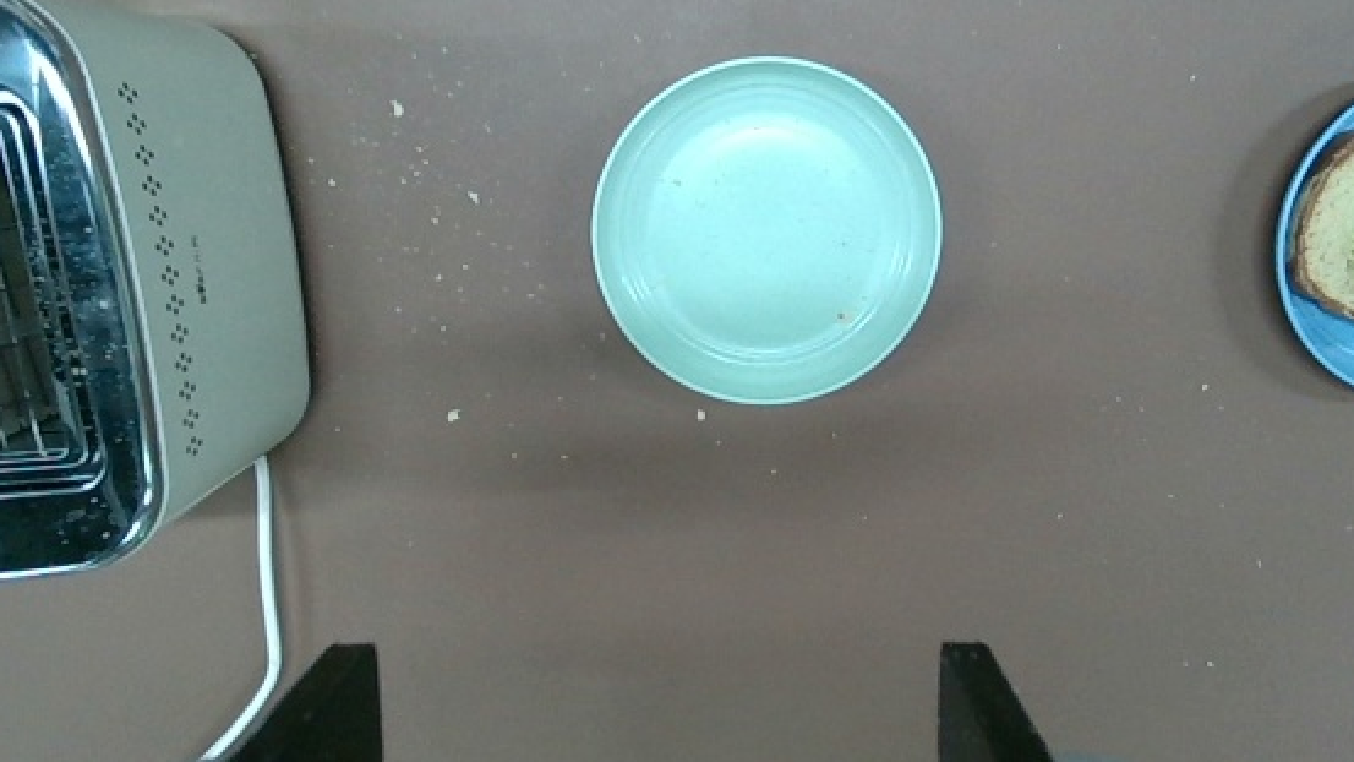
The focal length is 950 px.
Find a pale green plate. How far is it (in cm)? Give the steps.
Position in the image: (765, 231)
Endpoints: (642, 355), (889, 108)
Size in pixels = √((889 - 642)² + (355 - 108)²) = 349 px
True size ≈ 19.8 cm
Depth = focal length × true size / size in pixels = 950 × 19.8 / 349 = 53.9 cm
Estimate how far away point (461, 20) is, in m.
0.534
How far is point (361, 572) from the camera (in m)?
0.597
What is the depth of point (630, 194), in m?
0.544
